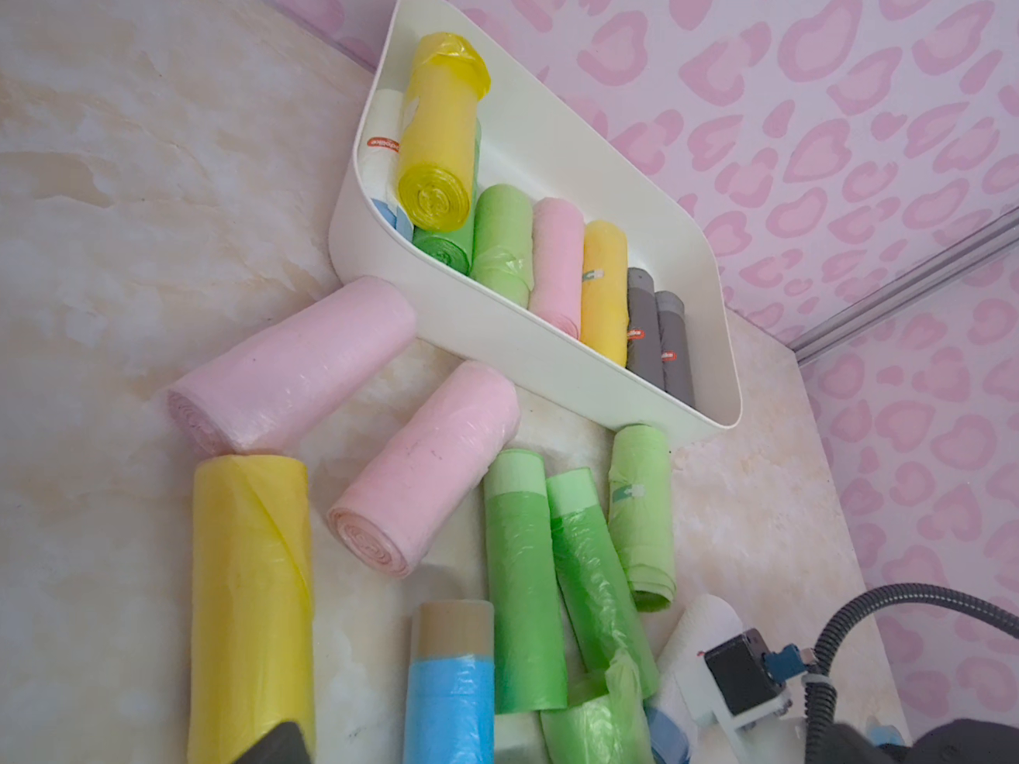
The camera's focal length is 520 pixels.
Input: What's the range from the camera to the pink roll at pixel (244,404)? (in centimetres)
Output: 23.3
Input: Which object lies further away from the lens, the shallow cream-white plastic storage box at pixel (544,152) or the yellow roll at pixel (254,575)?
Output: shallow cream-white plastic storage box
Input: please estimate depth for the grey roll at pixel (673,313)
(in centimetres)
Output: 52.7
